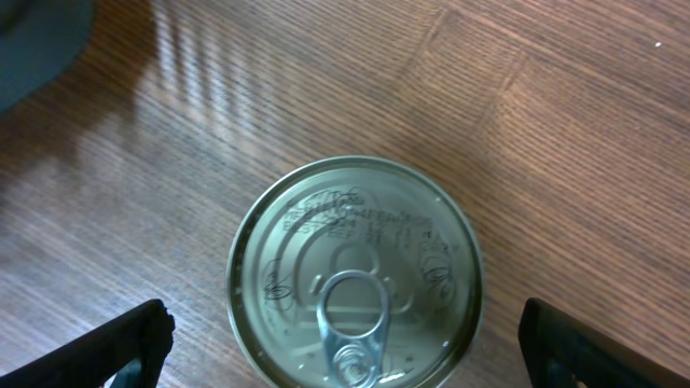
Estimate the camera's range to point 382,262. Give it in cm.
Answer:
~11 cm
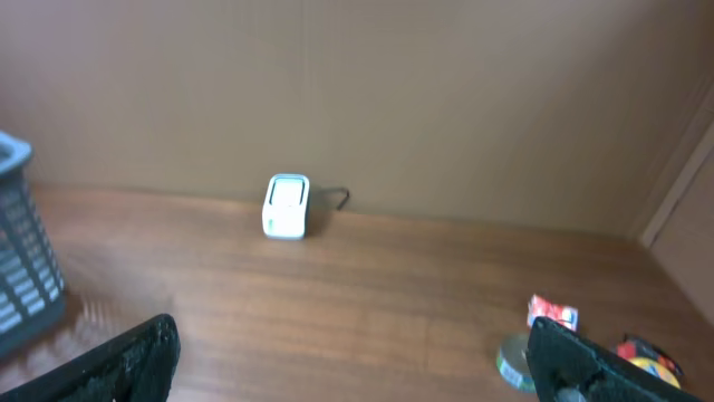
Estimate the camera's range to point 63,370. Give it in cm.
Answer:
~6 cm
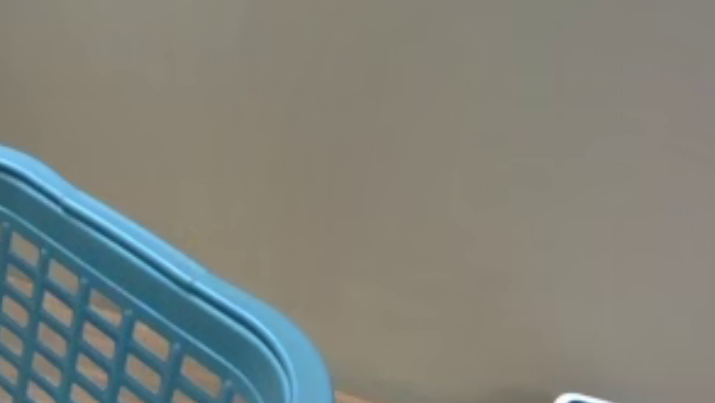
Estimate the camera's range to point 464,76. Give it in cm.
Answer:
~66 cm
